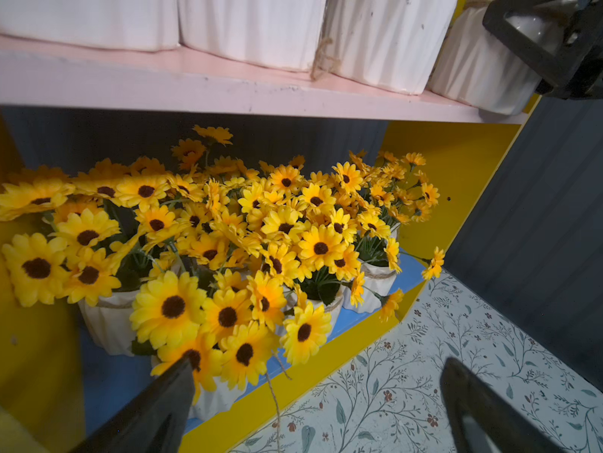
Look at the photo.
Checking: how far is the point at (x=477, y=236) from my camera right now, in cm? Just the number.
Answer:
68.2
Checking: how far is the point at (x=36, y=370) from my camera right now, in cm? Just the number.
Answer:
15.9
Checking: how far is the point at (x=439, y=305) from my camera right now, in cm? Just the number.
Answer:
59.2
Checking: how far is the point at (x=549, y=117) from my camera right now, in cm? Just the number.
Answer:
52.0
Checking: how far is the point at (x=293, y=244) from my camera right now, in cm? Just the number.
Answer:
21.1
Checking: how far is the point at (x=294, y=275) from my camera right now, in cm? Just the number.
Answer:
20.3
